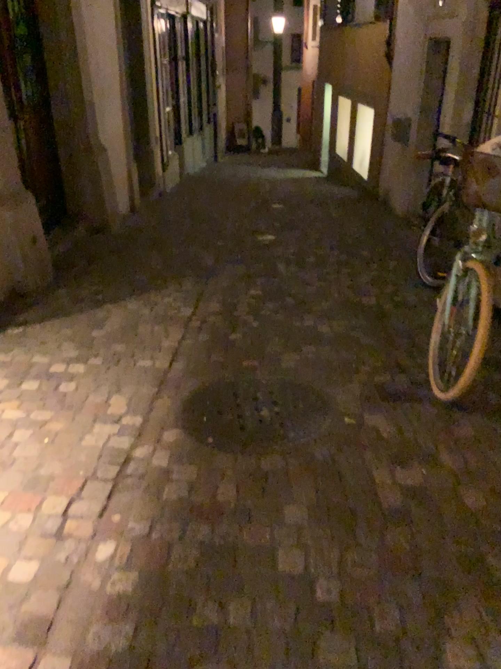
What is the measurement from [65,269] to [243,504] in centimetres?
325

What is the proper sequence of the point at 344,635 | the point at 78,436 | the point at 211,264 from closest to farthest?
the point at 344,635, the point at 78,436, the point at 211,264

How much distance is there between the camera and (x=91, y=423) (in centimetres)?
241

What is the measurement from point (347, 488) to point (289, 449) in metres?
0.33

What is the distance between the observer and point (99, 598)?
61.7 inches

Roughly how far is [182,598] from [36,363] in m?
1.76

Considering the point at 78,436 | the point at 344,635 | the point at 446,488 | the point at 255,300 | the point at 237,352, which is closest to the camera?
the point at 344,635

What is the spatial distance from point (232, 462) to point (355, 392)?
0.80m

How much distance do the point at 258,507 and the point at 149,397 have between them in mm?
942

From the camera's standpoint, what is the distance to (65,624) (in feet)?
4.88

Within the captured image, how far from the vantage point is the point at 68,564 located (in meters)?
1.68

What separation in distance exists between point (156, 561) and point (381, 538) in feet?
2.28

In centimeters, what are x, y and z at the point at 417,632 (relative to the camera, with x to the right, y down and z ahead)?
(43, 78, 144)

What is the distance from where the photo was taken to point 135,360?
302 cm

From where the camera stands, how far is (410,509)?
187 centimetres

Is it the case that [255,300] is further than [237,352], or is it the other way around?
[255,300]

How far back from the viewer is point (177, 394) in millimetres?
2684

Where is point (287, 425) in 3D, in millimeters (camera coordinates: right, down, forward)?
(162, 425, 2414)

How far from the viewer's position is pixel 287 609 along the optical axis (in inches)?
59.5

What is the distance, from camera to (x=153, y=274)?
4477mm

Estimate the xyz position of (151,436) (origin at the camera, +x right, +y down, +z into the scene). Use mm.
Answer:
(-407, 453, 2328)

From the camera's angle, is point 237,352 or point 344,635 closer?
point 344,635

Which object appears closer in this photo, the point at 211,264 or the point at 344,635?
the point at 344,635
